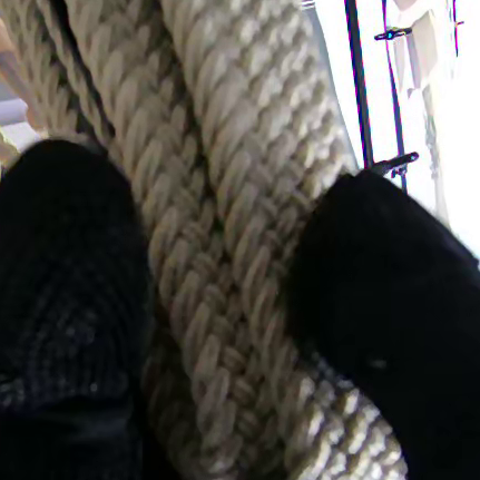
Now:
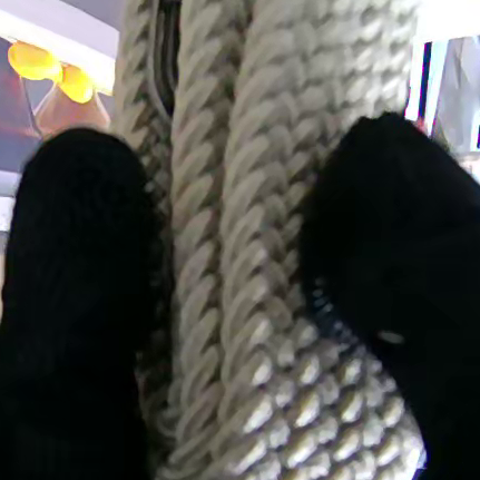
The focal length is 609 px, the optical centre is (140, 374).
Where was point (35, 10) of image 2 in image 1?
out of view
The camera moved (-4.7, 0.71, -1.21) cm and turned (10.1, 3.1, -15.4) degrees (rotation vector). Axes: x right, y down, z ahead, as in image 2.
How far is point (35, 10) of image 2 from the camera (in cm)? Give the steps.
Match in image 1: out of view, so can't triangulate
Depth ≈ 49.0 cm
